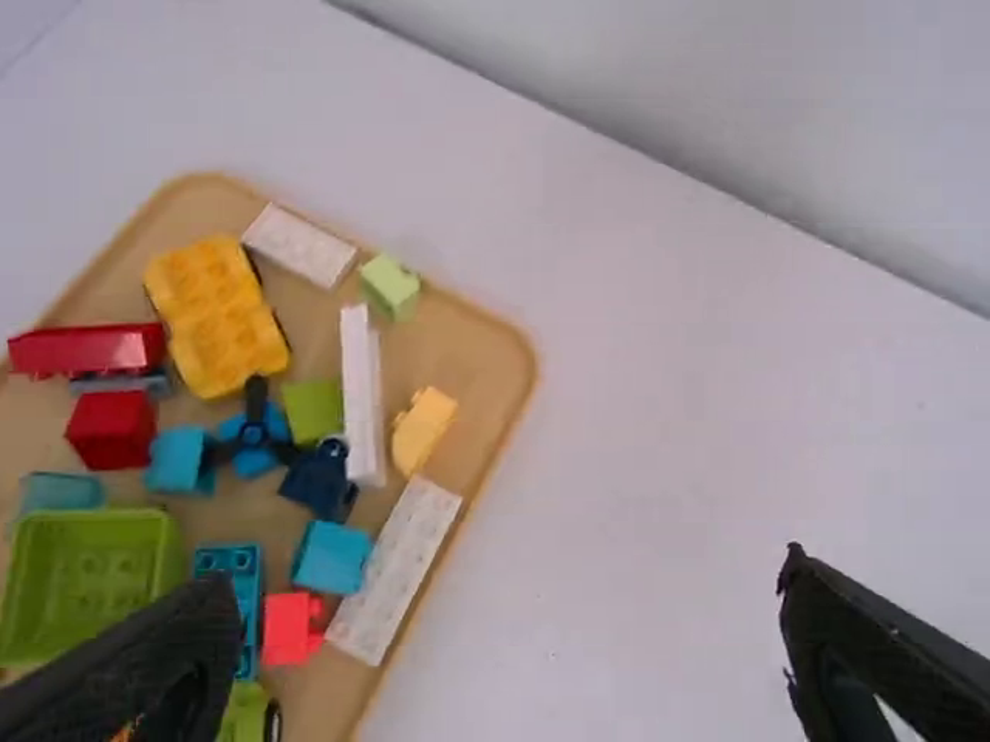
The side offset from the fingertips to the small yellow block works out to 4.8 cm left.
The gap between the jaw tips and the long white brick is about 24.4 cm.
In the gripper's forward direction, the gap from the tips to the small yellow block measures 21.2 cm.
